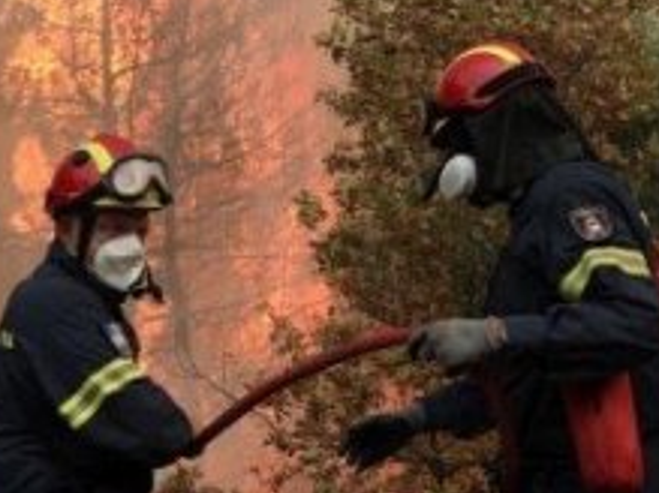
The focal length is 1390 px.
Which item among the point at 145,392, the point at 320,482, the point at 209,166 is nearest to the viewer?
the point at 145,392

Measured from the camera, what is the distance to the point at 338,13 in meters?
6.59

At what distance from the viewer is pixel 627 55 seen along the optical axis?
646 centimetres

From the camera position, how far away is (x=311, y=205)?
6515 mm

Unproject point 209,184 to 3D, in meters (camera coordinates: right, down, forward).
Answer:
(-2.44, -1.24, 27.90)

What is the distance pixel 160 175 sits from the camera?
3916 millimetres

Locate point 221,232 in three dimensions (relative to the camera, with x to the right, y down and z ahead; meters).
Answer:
(-2.18, -0.27, 27.70)

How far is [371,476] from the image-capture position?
20.3 ft

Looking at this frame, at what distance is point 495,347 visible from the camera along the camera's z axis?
321 centimetres

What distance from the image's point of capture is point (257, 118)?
28857 millimetres

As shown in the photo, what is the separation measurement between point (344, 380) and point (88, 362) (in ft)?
8.28

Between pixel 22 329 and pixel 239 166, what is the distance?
24470 mm

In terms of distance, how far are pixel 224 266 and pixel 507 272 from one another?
2457 cm

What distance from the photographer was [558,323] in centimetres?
320

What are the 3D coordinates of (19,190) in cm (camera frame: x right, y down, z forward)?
(-674, -121, 2978)

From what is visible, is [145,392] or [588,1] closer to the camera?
[145,392]

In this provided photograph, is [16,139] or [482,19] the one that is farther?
[16,139]

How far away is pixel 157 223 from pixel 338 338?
825 inches

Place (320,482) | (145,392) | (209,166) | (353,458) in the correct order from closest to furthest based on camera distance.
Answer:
1. (145,392)
2. (353,458)
3. (320,482)
4. (209,166)

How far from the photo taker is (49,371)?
355 centimetres

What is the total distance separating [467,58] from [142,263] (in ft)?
3.53

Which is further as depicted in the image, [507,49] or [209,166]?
[209,166]

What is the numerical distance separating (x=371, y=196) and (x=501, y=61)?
272 cm
